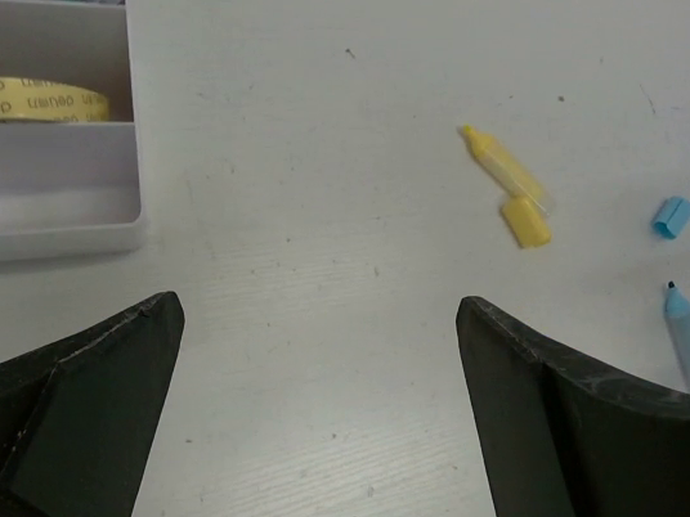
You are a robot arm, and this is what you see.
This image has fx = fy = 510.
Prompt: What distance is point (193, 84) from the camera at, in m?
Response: 0.358 metres

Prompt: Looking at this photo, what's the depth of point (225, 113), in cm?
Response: 36.2 centimetres

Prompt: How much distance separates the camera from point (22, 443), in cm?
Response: 7.7 centimetres

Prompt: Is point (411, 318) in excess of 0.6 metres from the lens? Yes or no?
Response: No

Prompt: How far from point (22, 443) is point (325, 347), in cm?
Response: 28.1 centimetres

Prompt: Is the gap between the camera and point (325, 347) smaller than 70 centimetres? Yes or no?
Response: Yes

